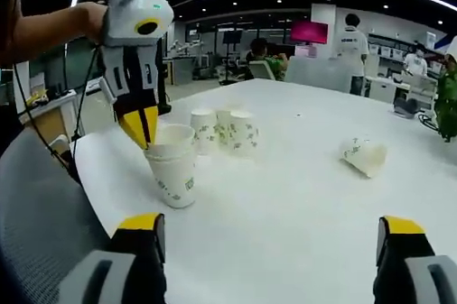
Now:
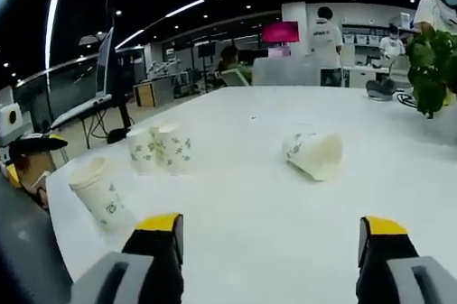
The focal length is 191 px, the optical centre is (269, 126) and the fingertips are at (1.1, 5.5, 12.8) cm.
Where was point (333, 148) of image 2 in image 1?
[382, 154]
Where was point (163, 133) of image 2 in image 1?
[236, 117]
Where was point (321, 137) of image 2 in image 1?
[374, 144]
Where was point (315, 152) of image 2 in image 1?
[370, 155]
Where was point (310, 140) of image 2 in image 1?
[366, 144]
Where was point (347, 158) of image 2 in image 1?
[384, 163]
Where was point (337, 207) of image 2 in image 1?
[375, 203]
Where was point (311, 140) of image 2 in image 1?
[367, 145]
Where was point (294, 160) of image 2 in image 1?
[350, 159]
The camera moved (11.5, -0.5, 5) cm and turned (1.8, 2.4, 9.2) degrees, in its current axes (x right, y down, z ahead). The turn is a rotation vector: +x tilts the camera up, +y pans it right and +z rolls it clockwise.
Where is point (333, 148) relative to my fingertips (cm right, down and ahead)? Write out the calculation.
Match in image 1: (382, 154)
Lens distortion: too large to triangulate
Estimated depth ≈ 29.2 cm
Right of the camera ≈ 10.2 cm
Down from the camera ≈ 3.5 cm
Offset = (right, down, depth) - fingertips = (10.2, 3.5, 29.2) - (1.1, 5.5, 12.8) = (9.1, -2.0, 16.4) cm
Would the fingertips close on that exact spot? no
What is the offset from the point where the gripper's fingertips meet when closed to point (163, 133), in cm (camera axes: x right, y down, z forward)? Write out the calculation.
Match in image 1: (236, 117)
Lens distortion: too large to triangulate
Estimated depth ≈ 30.0 cm
Right of the camera ≈ -18.7 cm
Down from the camera ≈ 1.1 cm
Offset = (right, down, depth) - fingertips = (-18.7, 1.1, 30.0) - (1.1, 5.5, 12.8) = (-19.8, -4.4, 17.2) cm
Would the fingertips close on that exact spot? no
